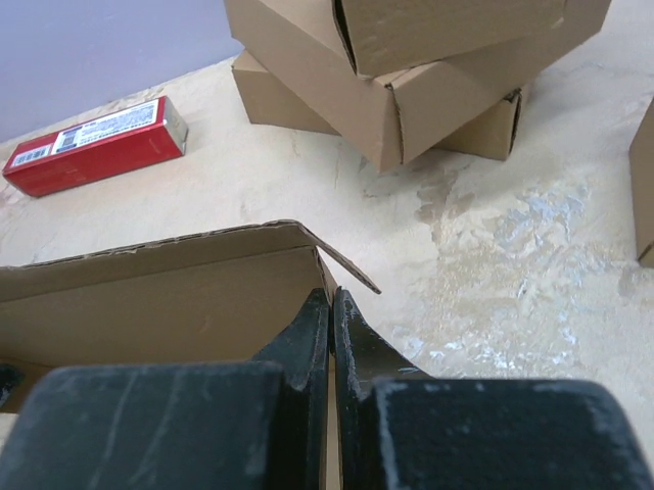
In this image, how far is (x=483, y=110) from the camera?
0.884 feet

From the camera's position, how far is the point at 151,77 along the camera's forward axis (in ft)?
1.65

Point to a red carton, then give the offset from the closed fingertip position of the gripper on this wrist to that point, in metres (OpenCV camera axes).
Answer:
(97,148), offset (-0.237, -0.121, 0.249)

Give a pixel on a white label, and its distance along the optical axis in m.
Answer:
[102,127], 0.409 m

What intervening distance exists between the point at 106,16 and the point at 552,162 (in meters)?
0.48

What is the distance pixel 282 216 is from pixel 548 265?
0.681ft

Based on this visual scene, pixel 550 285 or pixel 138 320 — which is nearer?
pixel 138 320

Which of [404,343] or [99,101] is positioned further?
[99,101]

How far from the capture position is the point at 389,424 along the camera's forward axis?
0.03 m

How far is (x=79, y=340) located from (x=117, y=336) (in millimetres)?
23

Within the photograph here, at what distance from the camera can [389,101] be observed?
0.22 m

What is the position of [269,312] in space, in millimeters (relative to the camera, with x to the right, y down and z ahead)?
(-31, 29, 189)

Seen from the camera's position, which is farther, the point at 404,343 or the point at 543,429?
the point at 404,343

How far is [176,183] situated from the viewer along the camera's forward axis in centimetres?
40.1

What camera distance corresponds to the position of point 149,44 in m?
0.47

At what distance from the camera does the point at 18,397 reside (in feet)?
0.69

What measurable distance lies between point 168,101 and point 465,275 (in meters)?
0.34

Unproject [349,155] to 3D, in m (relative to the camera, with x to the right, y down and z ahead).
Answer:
(0.013, -0.087, 0.365)

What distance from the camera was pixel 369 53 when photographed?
20.8cm
